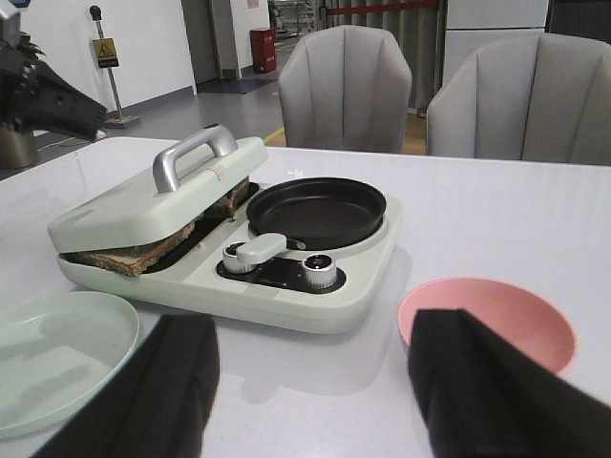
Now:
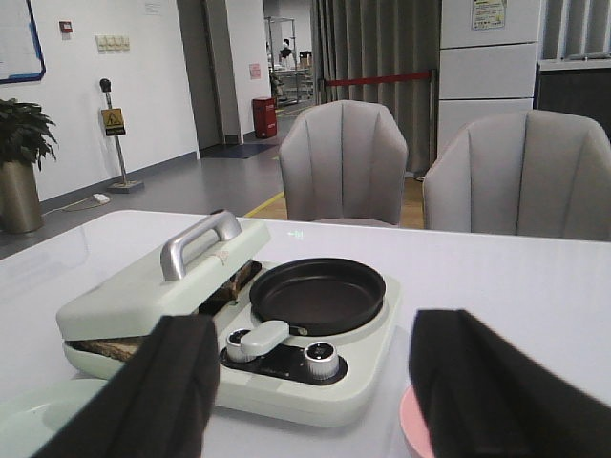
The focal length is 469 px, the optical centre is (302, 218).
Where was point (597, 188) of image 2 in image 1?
[606, 115]
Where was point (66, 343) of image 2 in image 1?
[60, 255]
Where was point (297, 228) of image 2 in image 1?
[296, 155]
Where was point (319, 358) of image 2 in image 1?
[317, 268]
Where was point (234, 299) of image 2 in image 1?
[231, 216]
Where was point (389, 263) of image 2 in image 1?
[390, 187]
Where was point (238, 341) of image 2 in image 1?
[234, 252]
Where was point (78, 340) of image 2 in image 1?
[72, 252]
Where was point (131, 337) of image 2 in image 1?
[125, 247]
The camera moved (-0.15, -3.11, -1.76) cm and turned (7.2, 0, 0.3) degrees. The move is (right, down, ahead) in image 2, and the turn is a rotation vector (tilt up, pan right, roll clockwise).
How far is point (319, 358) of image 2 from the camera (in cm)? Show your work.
Same point in image 1: (317, 268)
Lens distortion: small
Without the rotation = (317, 268) rotated by (-7.2, 0, -0.3) degrees = (318, 329)
Disparity in y = 329 - 358 = -29 px
Pixels from centre = 329 - 218 = 111 px
Depth = (focal length × move down - pixels from centre × move ahead) / disparity = (469 × (-3.11) - 111 × (-1.76)) / (-29) = (-1458.59 - (-195.36)) / (-29) = -1263.23 / (-29) = 43.6 cm
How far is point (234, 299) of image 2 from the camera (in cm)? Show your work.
Same point in image 1: (231, 216)
Lens distortion: small
Without the rotation = (231, 216) rotated by (-7.2, 0, -0.3) degrees = (231, 276)
Disparity in y = 276 - 299 = -23 px
Pixels from centre = 276 - 218 = 58 px
Depth = (focal length × move down - pixels from centre × move ahead) / disparity = (469 × (-3.11) - 58 × (-1.76)) / (-23) = (-1458.59 - (-102.08)) / (-23) = -1356.51 / (-23) = 59.0 cm
